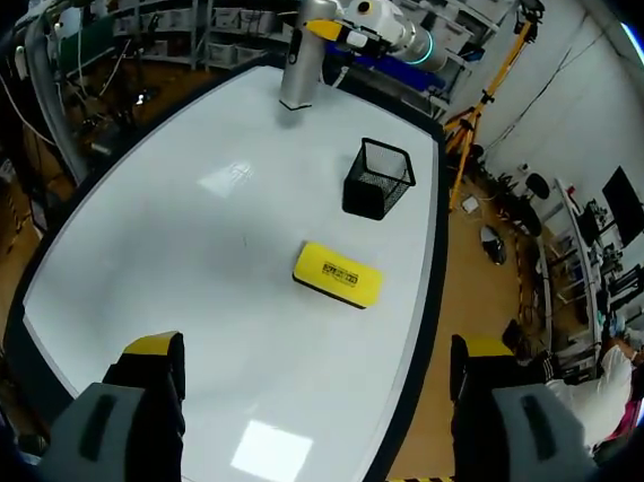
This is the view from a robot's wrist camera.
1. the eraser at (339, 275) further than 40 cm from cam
no
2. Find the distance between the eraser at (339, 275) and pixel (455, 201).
186.9 cm
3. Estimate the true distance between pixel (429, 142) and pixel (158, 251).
66.5 cm
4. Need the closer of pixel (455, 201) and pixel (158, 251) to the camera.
pixel (158, 251)
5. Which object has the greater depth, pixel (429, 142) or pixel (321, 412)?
pixel (429, 142)
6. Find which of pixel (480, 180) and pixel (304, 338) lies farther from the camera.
pixel (480, 180)
